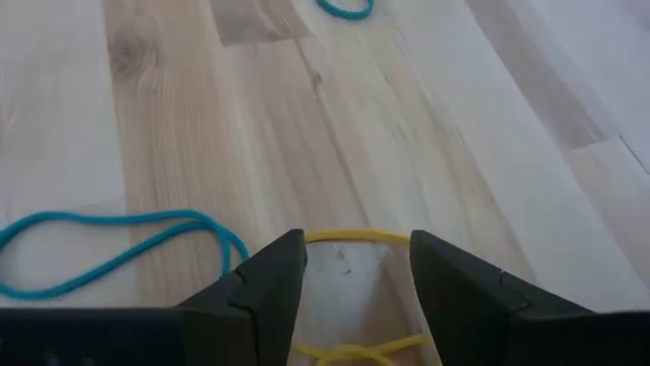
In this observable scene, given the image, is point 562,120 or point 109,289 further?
point 562,120

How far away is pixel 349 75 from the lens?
14.4 centimetres

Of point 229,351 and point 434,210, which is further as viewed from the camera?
point 434,210

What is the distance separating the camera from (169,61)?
0.13m

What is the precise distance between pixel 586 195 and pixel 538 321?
0.386 ft

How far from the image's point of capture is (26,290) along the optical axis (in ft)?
0.31

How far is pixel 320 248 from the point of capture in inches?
4.43

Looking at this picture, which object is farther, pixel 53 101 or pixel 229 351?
pixel 53 101

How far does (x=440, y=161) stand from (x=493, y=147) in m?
0.03

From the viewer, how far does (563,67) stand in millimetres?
168

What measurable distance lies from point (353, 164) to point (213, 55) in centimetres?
7.4

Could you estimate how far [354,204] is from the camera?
0.396 ft

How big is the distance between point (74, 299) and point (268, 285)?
6.8 cm

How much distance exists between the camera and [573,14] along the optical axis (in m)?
0.19

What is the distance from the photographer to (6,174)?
0.345 feet

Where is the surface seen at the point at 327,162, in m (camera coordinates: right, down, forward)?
(0.000, -0.009, 0.126)

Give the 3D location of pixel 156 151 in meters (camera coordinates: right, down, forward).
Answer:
(-0.060, -0.012, 0.116)

